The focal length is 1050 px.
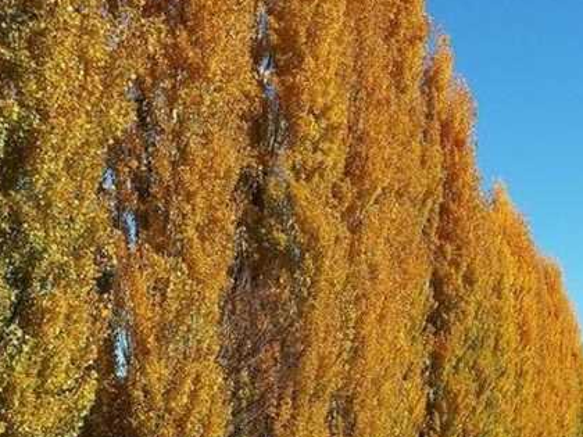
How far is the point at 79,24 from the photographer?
1337cm

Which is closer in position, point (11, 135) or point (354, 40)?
point (11, 135)

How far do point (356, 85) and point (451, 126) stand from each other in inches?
484

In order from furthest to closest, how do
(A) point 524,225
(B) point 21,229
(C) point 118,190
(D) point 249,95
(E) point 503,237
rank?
(A) point 524,225, (E) point 503,237, (D) point 249,95, (C) point 118,190, (B) point 21,229

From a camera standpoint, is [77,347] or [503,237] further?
[503,237]

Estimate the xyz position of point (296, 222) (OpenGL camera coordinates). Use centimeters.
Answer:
(11, -9, -2300)

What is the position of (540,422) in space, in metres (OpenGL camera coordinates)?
(14.31, -11.75, -59.16)

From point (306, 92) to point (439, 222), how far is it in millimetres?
15730

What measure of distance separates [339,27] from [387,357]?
827 centimetres

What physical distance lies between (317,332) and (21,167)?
1100 centimetres

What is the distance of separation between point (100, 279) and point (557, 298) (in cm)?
5973

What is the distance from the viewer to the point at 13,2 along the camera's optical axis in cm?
1294

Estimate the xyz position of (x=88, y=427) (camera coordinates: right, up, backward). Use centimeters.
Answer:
(-318, -331, -1691)

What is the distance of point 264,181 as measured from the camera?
919 inches

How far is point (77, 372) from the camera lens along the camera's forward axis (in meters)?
13.1

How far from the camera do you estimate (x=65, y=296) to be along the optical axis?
42.1 ft

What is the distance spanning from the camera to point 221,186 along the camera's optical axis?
59.4ft

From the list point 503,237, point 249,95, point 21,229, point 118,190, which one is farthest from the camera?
point 503,237

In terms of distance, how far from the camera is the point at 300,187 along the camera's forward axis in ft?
75.6

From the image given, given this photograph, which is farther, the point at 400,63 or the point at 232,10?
the point at 400,63

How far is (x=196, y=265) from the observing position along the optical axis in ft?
57.1

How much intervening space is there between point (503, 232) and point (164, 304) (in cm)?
3376

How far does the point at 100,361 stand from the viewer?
16515mm
